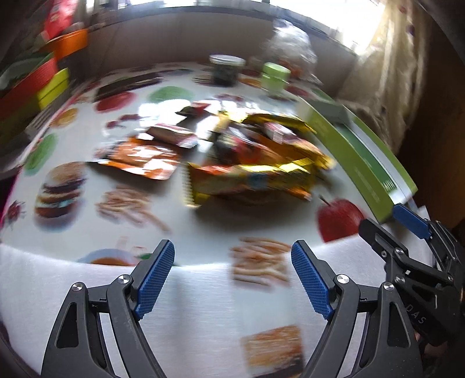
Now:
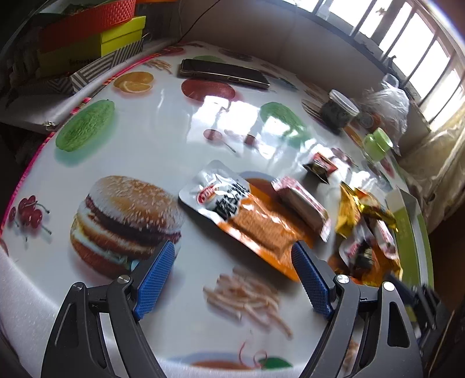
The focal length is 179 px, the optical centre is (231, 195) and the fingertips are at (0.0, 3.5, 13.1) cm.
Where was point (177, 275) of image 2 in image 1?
[82, 201]
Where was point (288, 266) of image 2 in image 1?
[149, 170]
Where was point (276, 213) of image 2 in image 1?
[146, 145]
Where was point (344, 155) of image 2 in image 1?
[231, 96]
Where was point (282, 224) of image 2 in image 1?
[148, 149]
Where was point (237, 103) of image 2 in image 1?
[131, 99]
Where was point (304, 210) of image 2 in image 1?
[164, 135]
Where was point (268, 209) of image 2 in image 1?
[139, 145]
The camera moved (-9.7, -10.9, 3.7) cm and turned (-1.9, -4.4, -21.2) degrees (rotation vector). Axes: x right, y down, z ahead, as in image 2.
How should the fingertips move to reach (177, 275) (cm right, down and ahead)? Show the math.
In image 1: (82, 201)
Lens distortion: too large to triangulate
Depth ≈ 11.2 cm
Right of the camera ≈ -3.8 cm
Down from the camera ≈ 5.6 cm
Offset = (right, down, depth) − fingertips = (-3.8, 5.6, 11.2) − (0.0, 3.5, 13.1) = (-3.8, 2.1, -1.9) cm
If I closed now, would that point be between the fingertips? maybe
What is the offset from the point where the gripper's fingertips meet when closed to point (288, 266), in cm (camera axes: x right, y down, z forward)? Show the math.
In image 1: (149, 170)
Lens distortion: too large to triangulate
Depth ≈ 12.9 cm
Right of the camera ≈ 4.6 cm
Down from the camera ≈ 5.6 cm
Offset = (right, down, depth) − fingertips = (4.6, 5.6, 12.9) − (0.0, 3.5, 13.1) = (4.6, 2.1, -0.2) cm
If I closed now, would that point be between the fingertips? no
